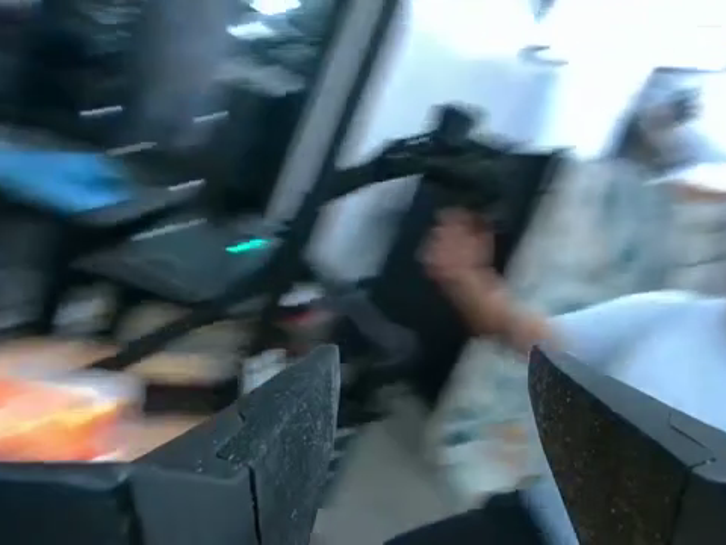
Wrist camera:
which is deeper the point at column 456, row 70 or the point at column 333, row 411 -> point at column 456, row 70
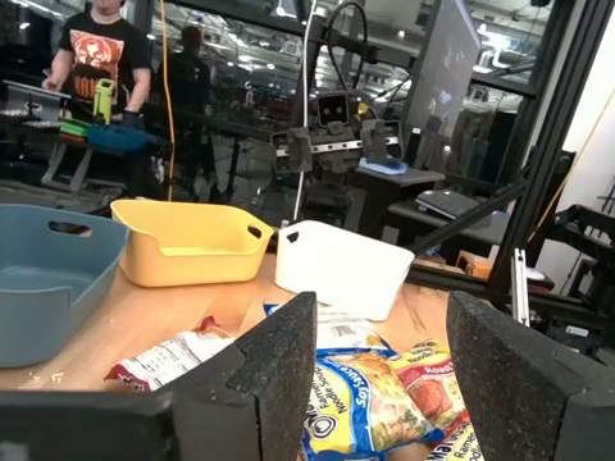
which is deeper the point at column 244, row 128 or the point at column 90, row 114 -> point at column 244, row 128
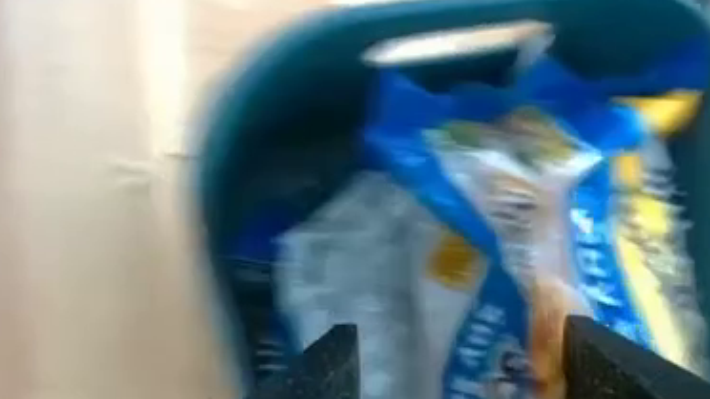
which is deeper the point at column 510, row 266 or the point at column 287, row 380 -> point at column 510, row 266
